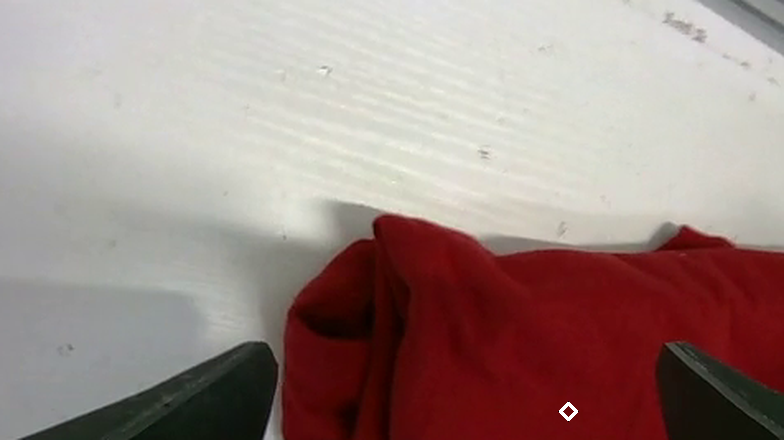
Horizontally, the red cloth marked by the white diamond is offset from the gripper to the right.
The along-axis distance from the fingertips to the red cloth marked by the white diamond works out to 1.0 inches.
